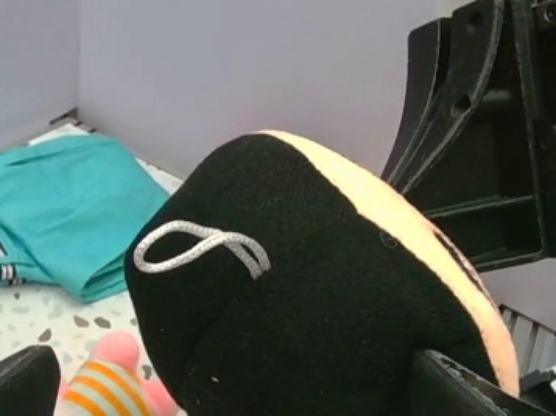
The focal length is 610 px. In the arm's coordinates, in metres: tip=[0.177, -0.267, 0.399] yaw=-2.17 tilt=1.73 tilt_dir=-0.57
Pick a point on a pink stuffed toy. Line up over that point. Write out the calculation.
Pink stuffed toy: pixel (108, 408)
Where the gripper would land: (231, 363)
Gap right in the image: about -0.060 m
Gap up in the image: about 0.218 m (as if seen from straight overhead; perspective puts the point's pixel below the landing spot)
Image right, in the arm's axes = (cos(yaw), sin(yaw)) = (cos(-2.17), sin(-2.17)) = (-0.564, -0.826)
Image up, in the arm's axes = (-sin(yaw), cos(yaw)) = (0.826, -0.564)
Move = gap right * image right + gap up * image up = -0.060 * (-0.564, -0.826) + 0.218 * (0.826, -0.564) = (0.214, -0.073) m
New position = tip + move = (0.177, -0.267) + (0.214, -0.073) = (0.391, -0.340) m
Length of the move = sqrt(0.214^2 + (-0.073)^2) = 0.226 m
Lined up already (within 0.02 m)? 0.226 >= 0.02, so no
